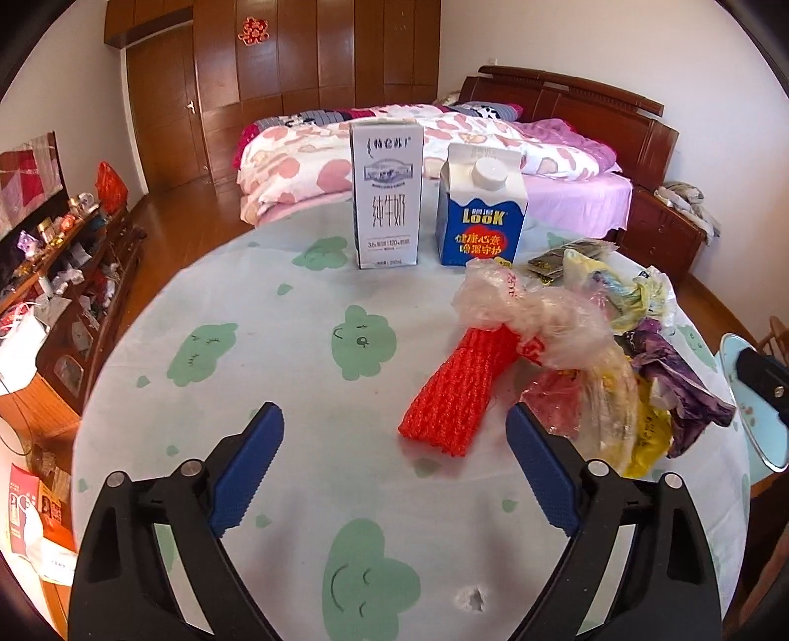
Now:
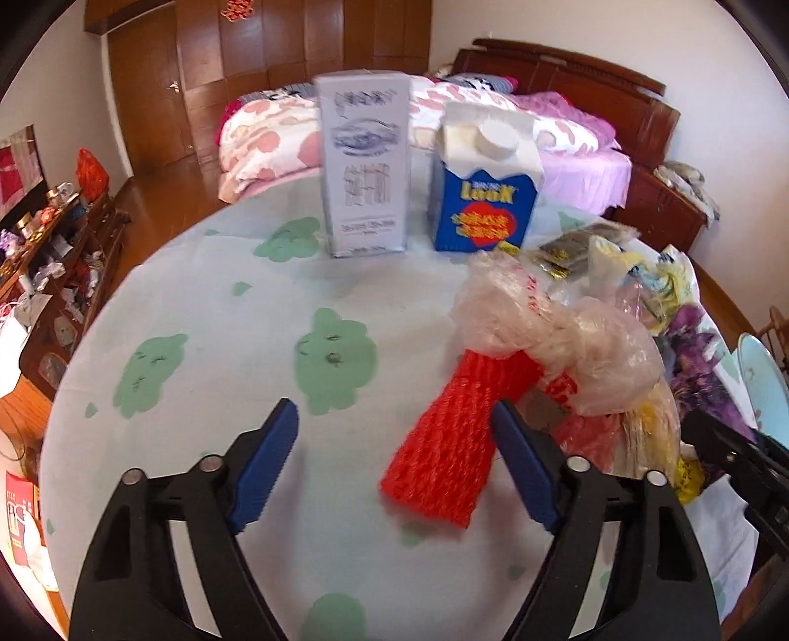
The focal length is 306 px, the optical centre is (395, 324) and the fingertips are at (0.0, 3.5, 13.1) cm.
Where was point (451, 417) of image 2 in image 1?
[453, 371]
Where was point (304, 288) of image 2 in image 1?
[336, 290]
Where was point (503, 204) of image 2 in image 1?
[495, 226]
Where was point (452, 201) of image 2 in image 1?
[455, 225]
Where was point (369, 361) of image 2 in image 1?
[390, 343]
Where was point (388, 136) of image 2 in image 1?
[405, 173]
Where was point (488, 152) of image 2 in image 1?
[482, 184]
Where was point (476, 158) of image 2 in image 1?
[473, 189]
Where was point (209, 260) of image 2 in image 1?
[254, 266]
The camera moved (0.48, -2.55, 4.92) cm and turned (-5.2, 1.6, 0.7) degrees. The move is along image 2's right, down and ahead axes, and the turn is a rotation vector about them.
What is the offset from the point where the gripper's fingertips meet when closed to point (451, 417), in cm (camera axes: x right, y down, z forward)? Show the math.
Same point in image 1: (453, 371)
Lens distortion: small
With the camera's turn undone = (453, 371) rotated by (5.2, -1.6, -0.7) degrees = (444, 342)
Parallax in y = 342 - 417 = -75 px
Pixels from centre = 342 - 324 = 18 px
Depth = (focal length × move down - pixels from centre × move ahead) / parallax = (306 × (-2.55) - 18 × 4.92) / (-75) = (-780.3 - 88.56) / (-75) = -868.86 / (-75) = 11.6 cm
Right of the camera ≈ 2.2 cm
Down from the camera ≈ 3.7 cm
From the fingertips = (right, down, depth) - fingertips = (2.2, 3.7, 11.6) - (0.0, 3.5, 13.1) = (2.2, 0.2, -1.5) cm
If I closed now, would that point be between the fingertips? maybe
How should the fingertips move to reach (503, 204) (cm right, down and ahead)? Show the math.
Same point in image 1: (495, 226)
Lens distortion: large, but it has little effect on this depth
With the camera's turn undone = (495, 226) rotated by (5.2, -1.6, -0.7) degrees = (487, 194)
Parallax in x = 487 - 503 = -16 px
Pixels from centre = 487 - 395 = 92 px
Depth = (focal length × move right - pixels from centre × move ahead) / parallax = (306 × 0.48 - 92 × 4.92) / (-16) = (146.88 - 452.64) / (-16) = -305.76 / (-16) = 19.1 cm
Right of the camera ≈ 7.5 cm
Down from the camera ≈ -8.3 cm
From the fingertips = (right, down, depth) - fingertips = (7.5, -8.3, 19.1) - (0.0, 3.5, 13.1) = (7.5, -11.8, 6.0) cm
If I closed now, would that point be between the fingertips? no
